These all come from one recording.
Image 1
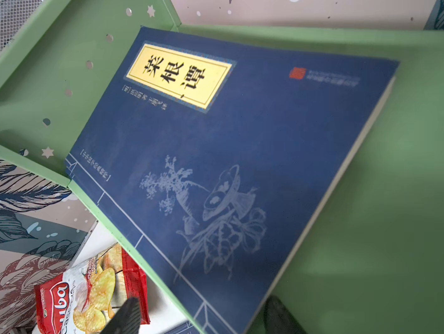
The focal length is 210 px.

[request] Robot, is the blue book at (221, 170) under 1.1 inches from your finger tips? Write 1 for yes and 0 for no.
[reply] 0
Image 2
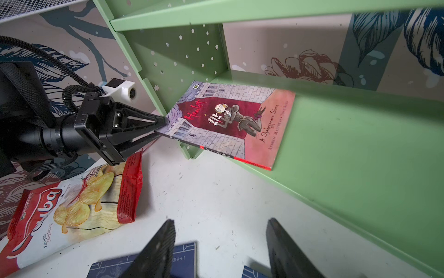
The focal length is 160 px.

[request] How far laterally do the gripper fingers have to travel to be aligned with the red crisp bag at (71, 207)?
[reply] left by 11.3 inches
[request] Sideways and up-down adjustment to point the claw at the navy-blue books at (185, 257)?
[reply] left by 2.2 inches, then down by 7.0 inches
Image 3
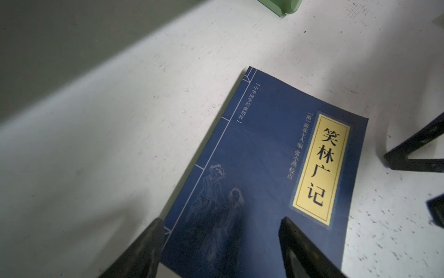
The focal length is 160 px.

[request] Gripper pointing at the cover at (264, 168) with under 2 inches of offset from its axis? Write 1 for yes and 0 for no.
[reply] 1
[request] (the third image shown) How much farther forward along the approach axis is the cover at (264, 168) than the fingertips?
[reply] 1.8 inches
